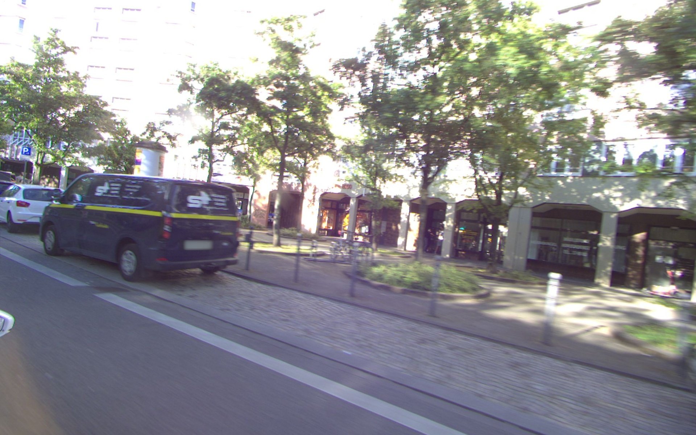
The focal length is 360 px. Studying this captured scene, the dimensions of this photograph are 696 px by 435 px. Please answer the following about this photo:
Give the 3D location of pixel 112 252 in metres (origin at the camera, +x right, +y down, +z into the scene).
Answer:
(-4.49, 0.45, 6.79)

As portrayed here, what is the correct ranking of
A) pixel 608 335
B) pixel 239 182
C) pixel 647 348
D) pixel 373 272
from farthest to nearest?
pixel 239 182
pixel 373 272
pixel 608 335
pixel 647 348

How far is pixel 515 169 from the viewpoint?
11.3 metres

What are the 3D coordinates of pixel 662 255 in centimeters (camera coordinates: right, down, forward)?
(1492, 129, 1706)

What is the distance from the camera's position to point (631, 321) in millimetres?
8337

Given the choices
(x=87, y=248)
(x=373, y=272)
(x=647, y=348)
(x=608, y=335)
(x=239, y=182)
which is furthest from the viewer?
(x=239, y=182)

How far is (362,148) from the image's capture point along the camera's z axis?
430 inches

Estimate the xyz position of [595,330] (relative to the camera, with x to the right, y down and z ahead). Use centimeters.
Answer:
(480, 193, 698)

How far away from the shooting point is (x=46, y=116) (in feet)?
59.0

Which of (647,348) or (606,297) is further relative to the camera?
(606,297)

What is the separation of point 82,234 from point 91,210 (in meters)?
0.59

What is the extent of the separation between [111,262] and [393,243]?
21.1 meters

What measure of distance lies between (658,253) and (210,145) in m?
22.4

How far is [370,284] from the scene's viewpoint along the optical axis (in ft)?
28.5

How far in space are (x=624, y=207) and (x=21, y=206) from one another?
874 inches

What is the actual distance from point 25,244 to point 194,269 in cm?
612

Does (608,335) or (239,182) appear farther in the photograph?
(239,182)

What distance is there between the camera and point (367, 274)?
9.42 m

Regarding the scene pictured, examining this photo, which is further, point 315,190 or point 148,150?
point 315,190

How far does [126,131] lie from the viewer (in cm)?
2712

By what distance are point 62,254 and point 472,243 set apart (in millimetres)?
20478

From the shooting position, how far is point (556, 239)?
78.7 feet

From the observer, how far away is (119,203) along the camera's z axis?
6.86 metres
